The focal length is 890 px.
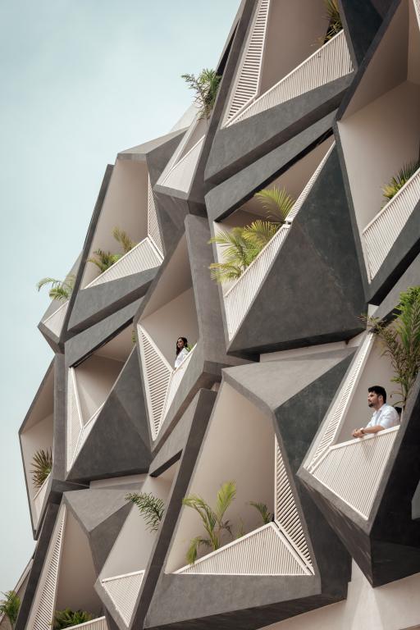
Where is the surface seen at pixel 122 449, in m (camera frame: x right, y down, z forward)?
(-2.00, 3.06, 20.34)

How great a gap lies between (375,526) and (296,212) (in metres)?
6.08

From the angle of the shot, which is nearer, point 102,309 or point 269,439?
point 269,439

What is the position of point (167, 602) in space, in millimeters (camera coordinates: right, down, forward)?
(-680, 4625, 14320)

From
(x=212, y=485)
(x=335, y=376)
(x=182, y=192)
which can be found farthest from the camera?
(x=182, y=192)

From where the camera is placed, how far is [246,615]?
13133 mm

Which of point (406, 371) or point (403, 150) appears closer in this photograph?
point (406, 371)

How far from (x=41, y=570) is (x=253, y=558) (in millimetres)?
10204

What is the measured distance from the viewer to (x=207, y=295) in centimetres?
1717

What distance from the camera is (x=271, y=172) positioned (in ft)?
53.3

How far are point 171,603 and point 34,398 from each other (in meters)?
13.9

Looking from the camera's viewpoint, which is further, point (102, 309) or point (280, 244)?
point (102, 309)

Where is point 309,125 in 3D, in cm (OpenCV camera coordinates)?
(180, -343, 1606)

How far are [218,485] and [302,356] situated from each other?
9.09ft

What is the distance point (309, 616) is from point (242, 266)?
6184 mm

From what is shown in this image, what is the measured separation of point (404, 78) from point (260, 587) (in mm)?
8455

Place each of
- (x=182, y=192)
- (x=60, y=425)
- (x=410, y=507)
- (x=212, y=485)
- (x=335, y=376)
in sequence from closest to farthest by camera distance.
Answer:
(x=410, y=507) < (x=335, y=376) < (x=212, y=485) < (x=182, y=192) < (x=60, y=425)

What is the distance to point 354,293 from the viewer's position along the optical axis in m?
14.0

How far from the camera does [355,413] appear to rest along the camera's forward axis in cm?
1173

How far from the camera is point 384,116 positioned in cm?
1479

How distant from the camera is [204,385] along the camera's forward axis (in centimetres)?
1642

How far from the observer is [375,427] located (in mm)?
10086

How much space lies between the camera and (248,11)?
726 inches
